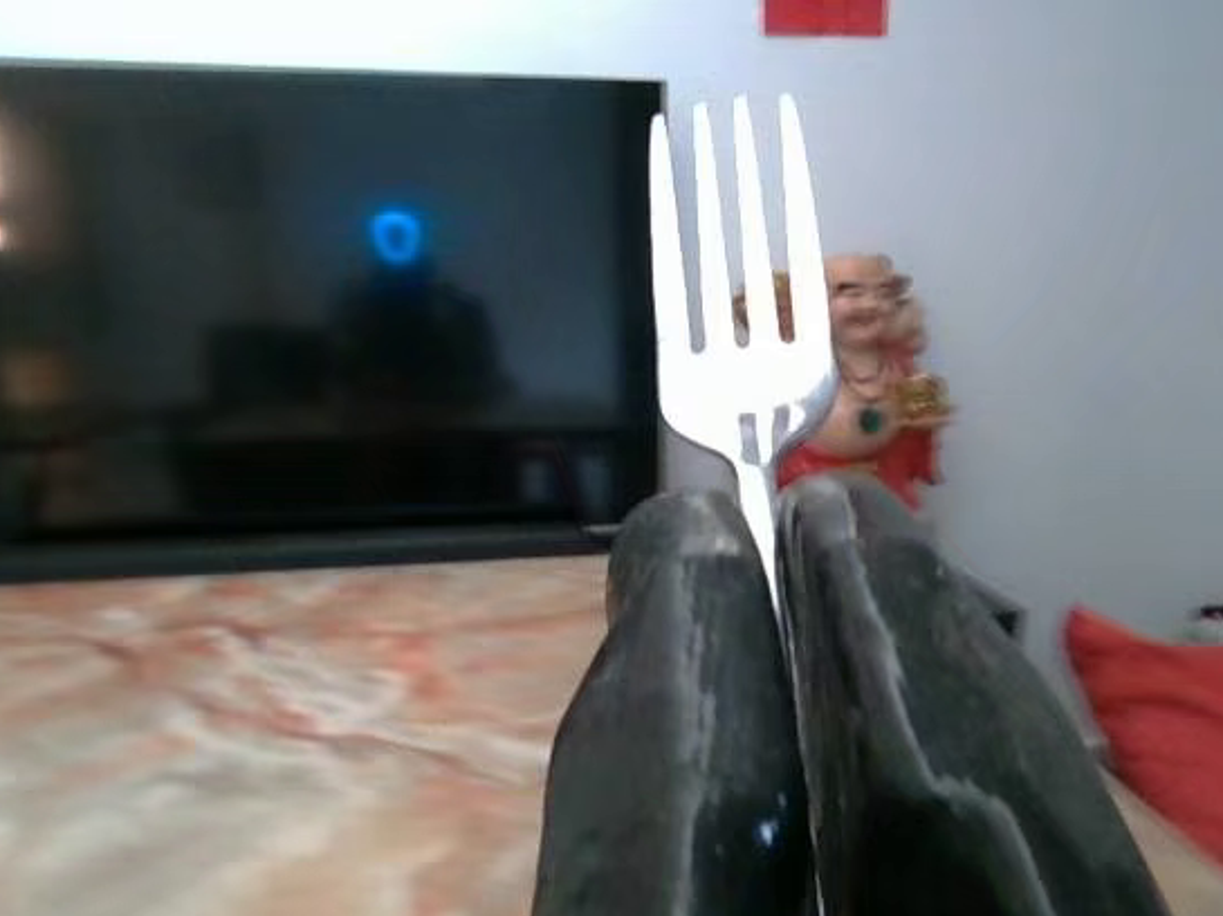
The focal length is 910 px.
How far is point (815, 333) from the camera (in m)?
0.119
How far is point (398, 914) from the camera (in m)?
0.385
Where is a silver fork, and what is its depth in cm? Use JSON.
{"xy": [748, 402], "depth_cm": 11.3}
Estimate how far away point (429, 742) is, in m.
0.530
